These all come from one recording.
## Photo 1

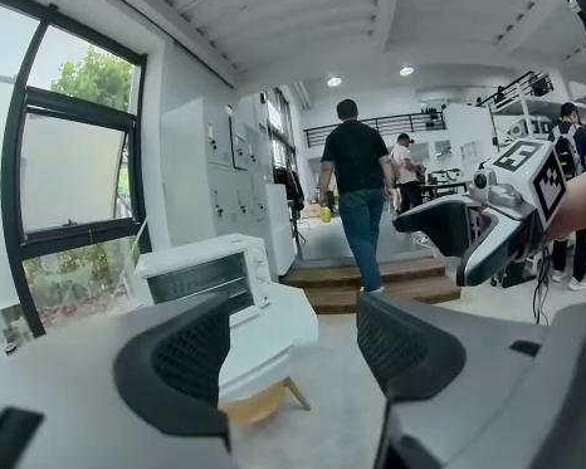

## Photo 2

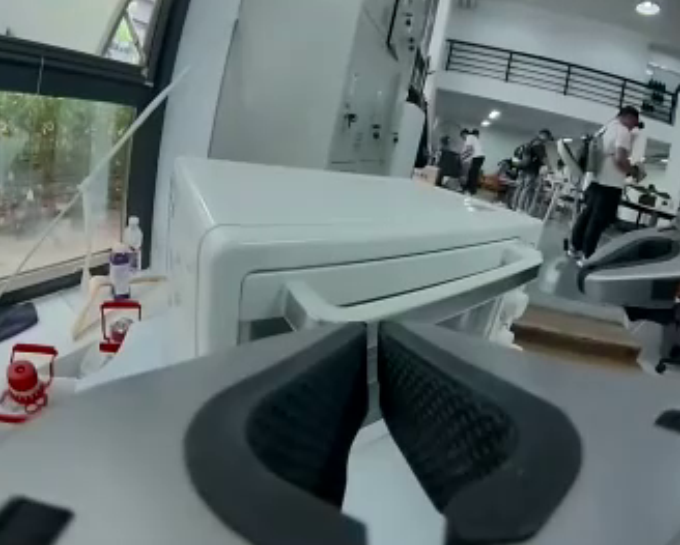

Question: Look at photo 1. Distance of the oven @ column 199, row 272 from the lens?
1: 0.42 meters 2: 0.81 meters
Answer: 2: 0.81 meters

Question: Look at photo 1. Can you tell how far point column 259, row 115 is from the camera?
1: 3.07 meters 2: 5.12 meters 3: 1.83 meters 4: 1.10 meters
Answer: 1: 3.07 meters

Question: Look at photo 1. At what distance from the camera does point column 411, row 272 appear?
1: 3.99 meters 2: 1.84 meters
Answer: 2: 1.84 meters

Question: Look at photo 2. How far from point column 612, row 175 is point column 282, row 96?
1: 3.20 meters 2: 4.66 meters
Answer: 1: 3.20 meters

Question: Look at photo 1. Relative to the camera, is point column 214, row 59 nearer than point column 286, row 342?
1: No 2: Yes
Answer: 1: No

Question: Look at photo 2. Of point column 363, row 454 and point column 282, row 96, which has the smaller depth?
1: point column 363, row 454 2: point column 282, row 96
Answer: 1: point column 363, row 454

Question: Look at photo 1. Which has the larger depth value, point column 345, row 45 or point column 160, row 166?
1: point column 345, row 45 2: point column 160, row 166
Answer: 1: point column 345, row 45

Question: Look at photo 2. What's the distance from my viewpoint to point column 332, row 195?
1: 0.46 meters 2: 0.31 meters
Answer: 2: 0.31 meters

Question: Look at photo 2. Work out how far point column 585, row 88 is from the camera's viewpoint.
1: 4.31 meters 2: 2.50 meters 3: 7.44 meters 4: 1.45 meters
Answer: 1: 4.31 meters

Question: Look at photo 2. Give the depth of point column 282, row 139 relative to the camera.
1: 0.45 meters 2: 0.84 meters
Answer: 2: 0.84 meters

